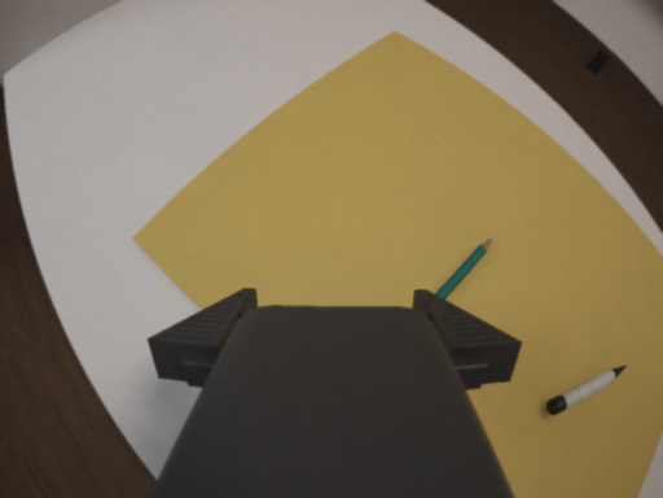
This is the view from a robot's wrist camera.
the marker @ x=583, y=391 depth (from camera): 19.3 cm
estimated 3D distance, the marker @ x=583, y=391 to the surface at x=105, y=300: 35.7 cm
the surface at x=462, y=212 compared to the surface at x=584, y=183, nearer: the surface at x=462, y=212
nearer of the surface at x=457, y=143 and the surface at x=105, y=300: the surface at x=105, y=300
